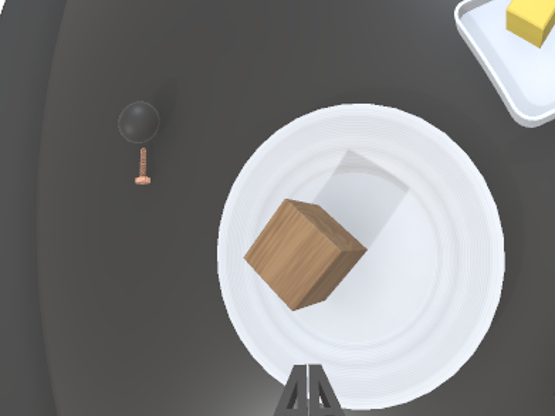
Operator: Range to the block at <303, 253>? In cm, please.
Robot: 19.7cm.
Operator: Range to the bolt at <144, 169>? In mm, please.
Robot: 340mm.
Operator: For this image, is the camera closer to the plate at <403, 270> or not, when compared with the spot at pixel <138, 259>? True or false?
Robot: True.
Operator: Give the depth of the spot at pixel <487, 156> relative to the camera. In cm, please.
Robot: 19.2cm.
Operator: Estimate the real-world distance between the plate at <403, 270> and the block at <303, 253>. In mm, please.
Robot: 64mm.
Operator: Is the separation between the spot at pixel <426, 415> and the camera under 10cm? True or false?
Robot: False.
